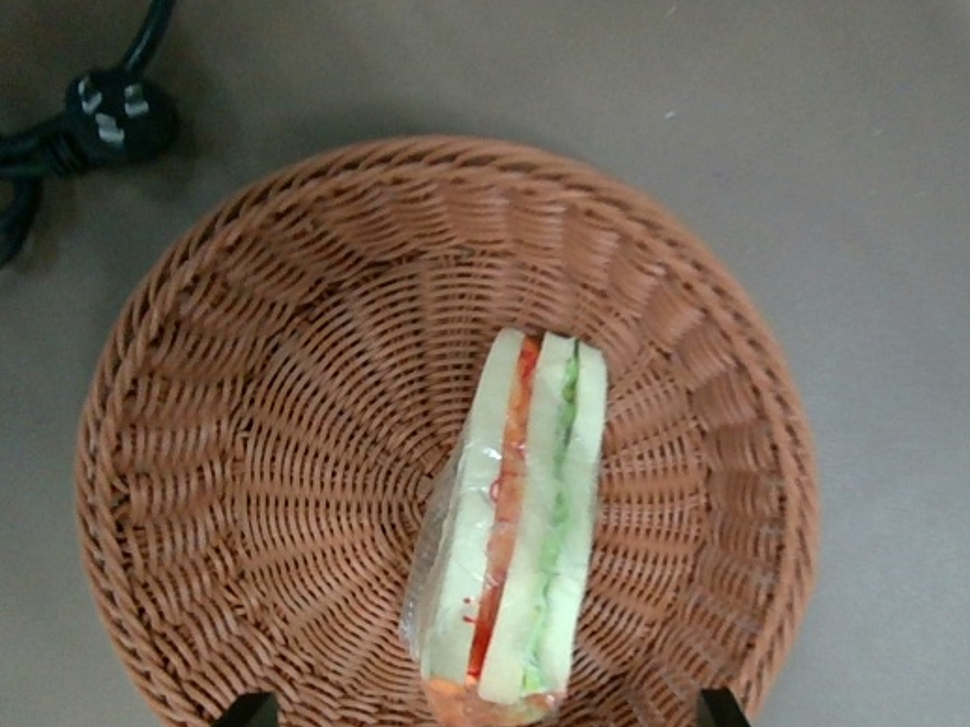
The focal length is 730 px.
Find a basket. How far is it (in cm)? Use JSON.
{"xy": [268, 422], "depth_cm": 32.0}
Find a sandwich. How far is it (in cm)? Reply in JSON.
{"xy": [517, 523], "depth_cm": 24.5}
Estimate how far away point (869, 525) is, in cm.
33.8
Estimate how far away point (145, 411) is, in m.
0.29
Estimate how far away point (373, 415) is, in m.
0.32
